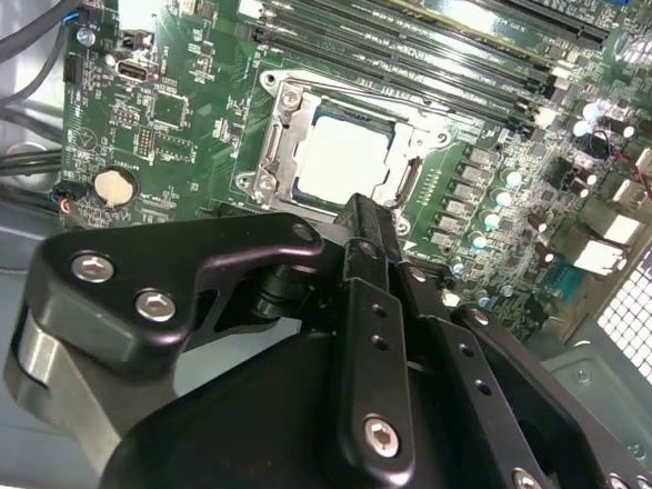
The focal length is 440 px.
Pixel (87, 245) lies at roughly 7.5 cm from the camera.
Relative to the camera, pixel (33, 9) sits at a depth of 21.7 cm.
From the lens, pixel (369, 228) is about 14.2 cm away.
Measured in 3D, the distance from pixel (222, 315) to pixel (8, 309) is 15.9 cm.
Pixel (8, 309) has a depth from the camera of 20.3 cm.
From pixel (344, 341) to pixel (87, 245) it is 4.8 cm.
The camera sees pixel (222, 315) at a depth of 10.2 cm.
